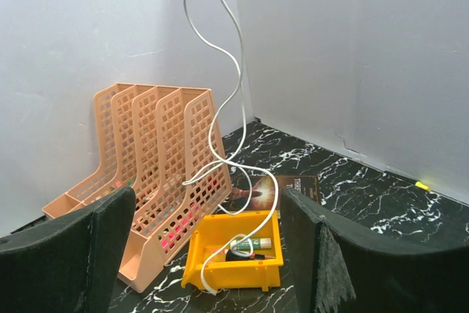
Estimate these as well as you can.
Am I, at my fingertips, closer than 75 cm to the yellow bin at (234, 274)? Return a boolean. true
